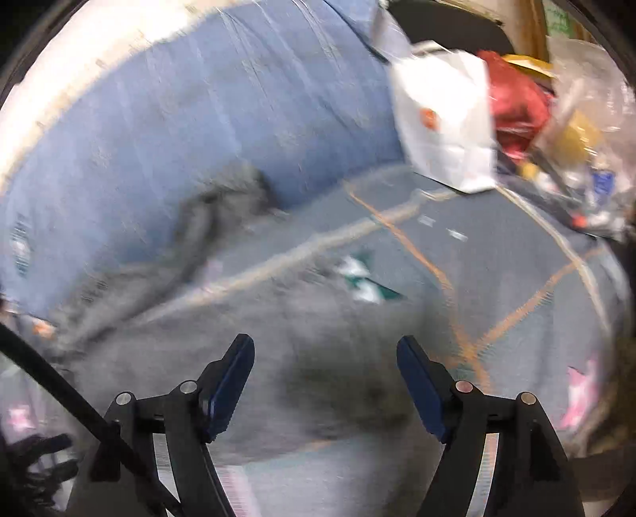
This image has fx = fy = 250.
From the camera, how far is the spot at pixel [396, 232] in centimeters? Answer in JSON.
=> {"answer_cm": 28.8}
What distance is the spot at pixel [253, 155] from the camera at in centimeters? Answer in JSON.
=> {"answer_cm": 36.0}
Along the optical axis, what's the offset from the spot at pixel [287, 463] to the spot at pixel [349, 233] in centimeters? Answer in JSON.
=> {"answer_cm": 15.3}
